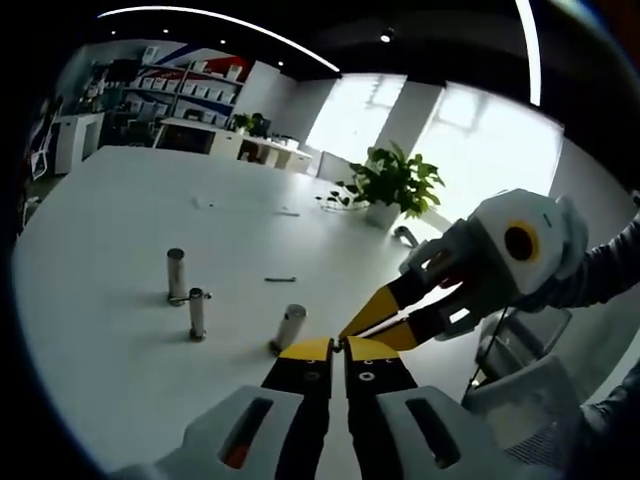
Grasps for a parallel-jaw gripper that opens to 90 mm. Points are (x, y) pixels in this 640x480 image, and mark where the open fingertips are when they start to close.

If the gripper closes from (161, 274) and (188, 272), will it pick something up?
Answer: Yes

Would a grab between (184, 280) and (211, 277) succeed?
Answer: No

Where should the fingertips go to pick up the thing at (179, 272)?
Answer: [[158, 279], [190, 286]]

